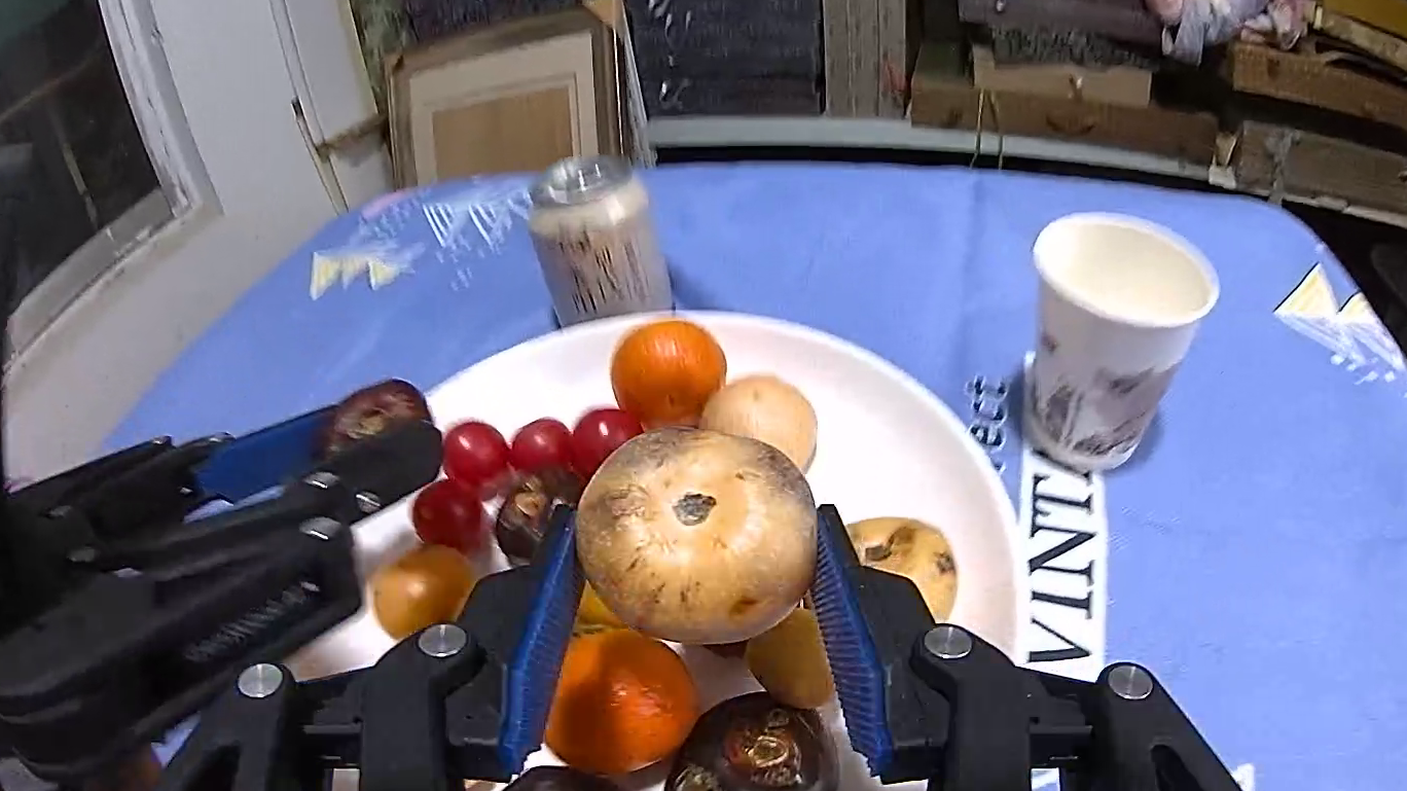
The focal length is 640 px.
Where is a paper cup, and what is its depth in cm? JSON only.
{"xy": [1125, 293], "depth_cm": 21.2}
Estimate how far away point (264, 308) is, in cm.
46.2
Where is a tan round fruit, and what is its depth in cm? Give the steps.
Position in the image: (691, 525)
Opposite edges: (576, 525), (814, 547)
Span in the image = sqrt((814 - 576)**2 + (547 - 525)**2) = 239 px
Actual span ~ 4.2 cm
Depth = focal length * actual span / span in the image = 640 * 4.2 / 239 = 11.2 cm
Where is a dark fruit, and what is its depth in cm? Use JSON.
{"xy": [754, 776], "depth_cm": 13.4}
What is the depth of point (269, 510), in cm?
10.5
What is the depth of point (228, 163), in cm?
104.9
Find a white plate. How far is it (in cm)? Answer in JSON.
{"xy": [891, 451], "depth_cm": 22.7}
